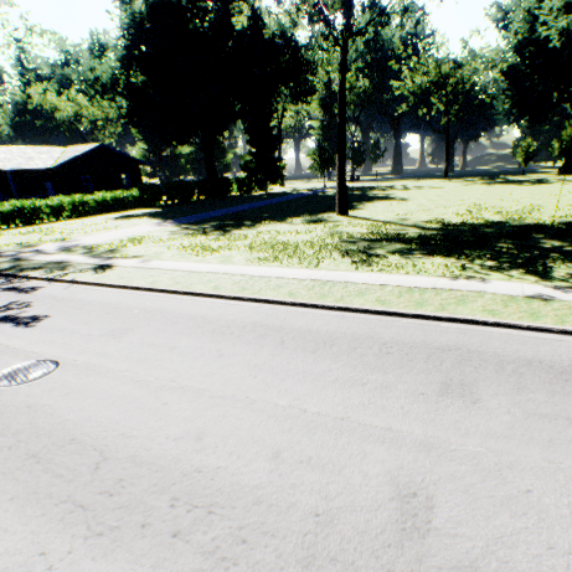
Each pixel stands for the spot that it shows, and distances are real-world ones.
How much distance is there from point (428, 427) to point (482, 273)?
8.55 meters

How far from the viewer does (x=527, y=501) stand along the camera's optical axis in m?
3.85

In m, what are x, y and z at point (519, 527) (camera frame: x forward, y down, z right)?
(3.57, 2.47, 2.38)

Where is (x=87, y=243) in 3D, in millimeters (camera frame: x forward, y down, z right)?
(24299, -2196, -11091)

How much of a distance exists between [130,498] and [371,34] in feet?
320

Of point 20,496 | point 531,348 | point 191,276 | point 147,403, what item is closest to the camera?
point 20,496

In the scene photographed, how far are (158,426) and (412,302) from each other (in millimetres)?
6764

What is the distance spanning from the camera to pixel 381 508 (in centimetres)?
405

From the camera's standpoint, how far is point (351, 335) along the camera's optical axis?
28.2 feet

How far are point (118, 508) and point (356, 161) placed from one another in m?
73.9

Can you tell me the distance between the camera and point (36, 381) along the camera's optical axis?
7944mm

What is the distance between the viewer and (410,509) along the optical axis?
3.98 m

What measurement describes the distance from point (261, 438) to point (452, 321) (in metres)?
5.54

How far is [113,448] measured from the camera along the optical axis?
565 cm

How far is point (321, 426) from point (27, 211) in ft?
127

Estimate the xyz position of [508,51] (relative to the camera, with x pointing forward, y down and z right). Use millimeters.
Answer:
(57499, -32974, 31860)

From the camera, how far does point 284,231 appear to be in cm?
2318

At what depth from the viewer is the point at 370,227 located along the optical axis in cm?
2267

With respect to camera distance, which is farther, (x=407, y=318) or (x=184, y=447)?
(x=407, y=318)

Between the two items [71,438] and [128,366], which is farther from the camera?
[128,366]

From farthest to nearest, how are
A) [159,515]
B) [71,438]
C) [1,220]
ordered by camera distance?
1. [1,220]
2. [71,438]
3. [159,515]

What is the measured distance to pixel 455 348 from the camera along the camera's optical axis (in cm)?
754

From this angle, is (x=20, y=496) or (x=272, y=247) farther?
(x=272, y=247)
